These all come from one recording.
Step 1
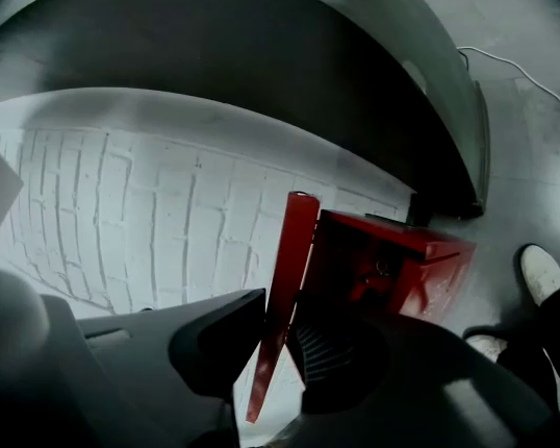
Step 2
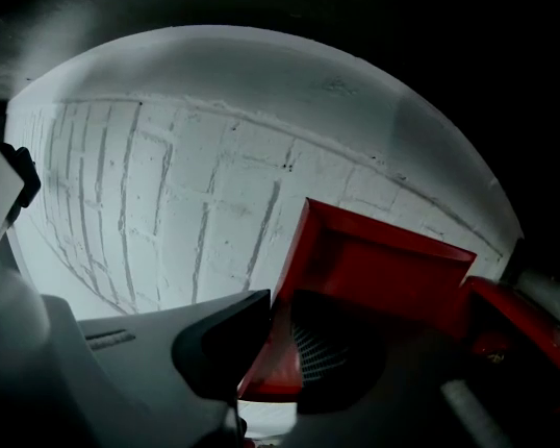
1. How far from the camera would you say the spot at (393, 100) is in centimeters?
The depth is 10.7 cm.
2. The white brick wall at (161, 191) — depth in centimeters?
Approximately 15.4 cm.
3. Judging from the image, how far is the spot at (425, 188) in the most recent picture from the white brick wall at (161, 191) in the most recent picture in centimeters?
~30.5 cm
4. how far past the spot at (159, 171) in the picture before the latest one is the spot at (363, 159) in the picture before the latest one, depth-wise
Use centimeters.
Close to 10.6 cm.
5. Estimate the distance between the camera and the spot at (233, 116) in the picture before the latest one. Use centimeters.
Roughly 22.8 cm.
